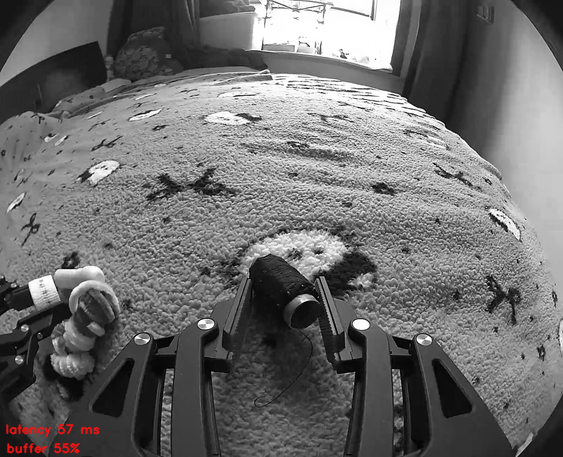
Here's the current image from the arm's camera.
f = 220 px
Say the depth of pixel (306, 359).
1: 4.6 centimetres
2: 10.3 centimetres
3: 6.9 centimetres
2
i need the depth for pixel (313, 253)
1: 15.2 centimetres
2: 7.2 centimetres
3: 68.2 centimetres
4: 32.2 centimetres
1
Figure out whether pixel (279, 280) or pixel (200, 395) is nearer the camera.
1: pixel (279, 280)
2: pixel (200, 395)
2
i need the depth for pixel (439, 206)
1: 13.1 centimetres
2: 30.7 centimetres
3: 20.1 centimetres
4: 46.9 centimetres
3
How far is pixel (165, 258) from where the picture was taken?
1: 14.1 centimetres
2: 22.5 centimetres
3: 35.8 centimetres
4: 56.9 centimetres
1
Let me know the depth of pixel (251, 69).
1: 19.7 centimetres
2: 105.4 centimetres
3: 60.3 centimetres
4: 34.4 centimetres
2
